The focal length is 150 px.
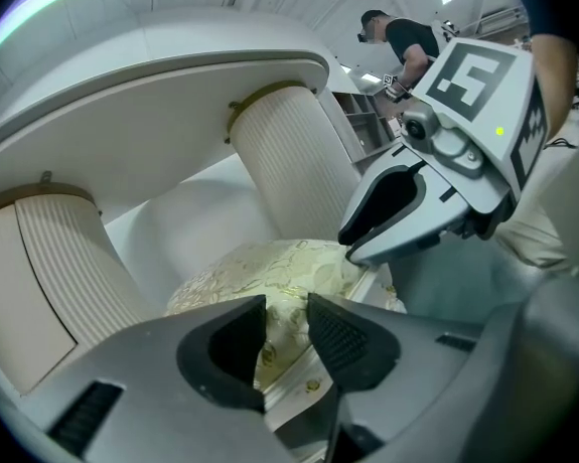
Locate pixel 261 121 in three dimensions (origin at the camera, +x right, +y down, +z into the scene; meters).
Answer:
(-0.064, -0.251, 0.292)

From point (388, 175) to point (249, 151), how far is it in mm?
335

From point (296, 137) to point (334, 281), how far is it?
312 millimetres

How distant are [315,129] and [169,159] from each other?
1.351 ft

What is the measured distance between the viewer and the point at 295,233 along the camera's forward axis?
413 millimetres

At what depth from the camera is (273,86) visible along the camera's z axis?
0.263 m

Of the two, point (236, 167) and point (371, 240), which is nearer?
point (371, 240)

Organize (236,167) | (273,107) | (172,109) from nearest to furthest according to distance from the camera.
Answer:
1. (172,109)
2. (273,107)
3. (236,167)

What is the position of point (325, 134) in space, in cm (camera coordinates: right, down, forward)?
(8.8, -23.3, 31.8)

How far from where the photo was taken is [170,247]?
1.736ft

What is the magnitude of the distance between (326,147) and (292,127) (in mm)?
92

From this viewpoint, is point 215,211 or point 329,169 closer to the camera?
point 329,169

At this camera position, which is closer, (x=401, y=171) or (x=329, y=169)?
(x=401, y=171)

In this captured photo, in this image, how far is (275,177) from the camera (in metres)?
0.348

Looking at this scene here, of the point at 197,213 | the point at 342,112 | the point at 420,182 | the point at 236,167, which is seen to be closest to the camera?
the point at 420,182

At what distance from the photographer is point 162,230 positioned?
1.685ft

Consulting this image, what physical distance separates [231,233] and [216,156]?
33.0 cm

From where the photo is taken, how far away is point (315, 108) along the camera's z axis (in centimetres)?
30.9

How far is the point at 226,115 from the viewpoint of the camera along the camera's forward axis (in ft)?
0.998

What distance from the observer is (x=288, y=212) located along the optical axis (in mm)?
389

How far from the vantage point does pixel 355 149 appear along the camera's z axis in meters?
1.025

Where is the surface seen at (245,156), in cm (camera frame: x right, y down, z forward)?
(-11.9, -20.0, 36.9)

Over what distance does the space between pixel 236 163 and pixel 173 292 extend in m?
0.646
